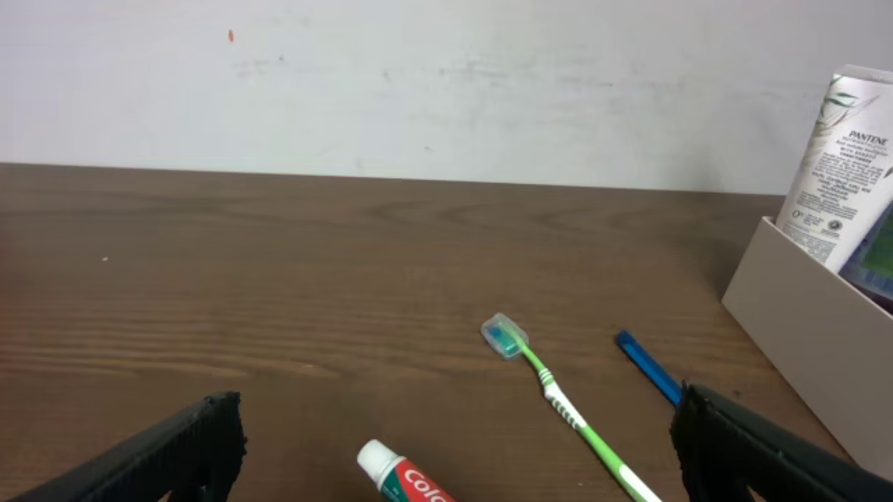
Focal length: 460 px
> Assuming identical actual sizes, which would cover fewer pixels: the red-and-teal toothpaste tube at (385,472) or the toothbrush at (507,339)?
the toothbrush
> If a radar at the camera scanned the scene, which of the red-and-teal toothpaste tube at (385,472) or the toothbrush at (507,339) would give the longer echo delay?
the toothbrush
